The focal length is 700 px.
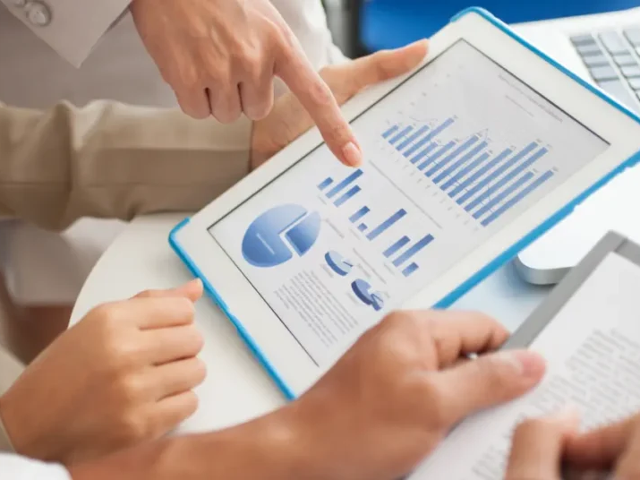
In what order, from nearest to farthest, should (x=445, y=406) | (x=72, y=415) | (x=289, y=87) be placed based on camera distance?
(x=445, y=406) < (x=72, y=415) < (x=289, y=87)

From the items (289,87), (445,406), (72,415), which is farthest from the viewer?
(289,87)

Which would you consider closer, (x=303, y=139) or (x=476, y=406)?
(x=476, y=406)

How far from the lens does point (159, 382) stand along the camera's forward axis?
43 cm

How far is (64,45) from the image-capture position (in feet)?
2.02

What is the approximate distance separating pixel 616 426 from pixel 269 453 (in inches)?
6.7

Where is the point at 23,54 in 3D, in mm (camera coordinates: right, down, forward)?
(-326, -204, 760)

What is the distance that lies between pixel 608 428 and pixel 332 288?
203 millimetres

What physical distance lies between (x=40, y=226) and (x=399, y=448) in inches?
17.8

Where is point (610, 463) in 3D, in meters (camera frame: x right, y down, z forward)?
(0.12, 0.09, 0.30)

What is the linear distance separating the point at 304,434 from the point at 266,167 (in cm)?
24

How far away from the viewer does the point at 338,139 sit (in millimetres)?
501

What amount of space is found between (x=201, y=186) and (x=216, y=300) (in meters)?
0.12

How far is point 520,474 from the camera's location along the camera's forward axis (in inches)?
11.1

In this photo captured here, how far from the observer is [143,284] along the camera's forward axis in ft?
1.72

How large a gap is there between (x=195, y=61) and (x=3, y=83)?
36 centimetres

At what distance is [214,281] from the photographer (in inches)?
19.6

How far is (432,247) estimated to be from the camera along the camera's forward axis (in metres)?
0.45

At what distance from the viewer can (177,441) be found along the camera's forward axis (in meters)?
0.40

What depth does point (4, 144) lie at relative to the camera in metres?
0.61

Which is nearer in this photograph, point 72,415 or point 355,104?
point 72,415

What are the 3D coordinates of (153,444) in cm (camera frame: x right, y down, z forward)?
(-10, 12, 41)
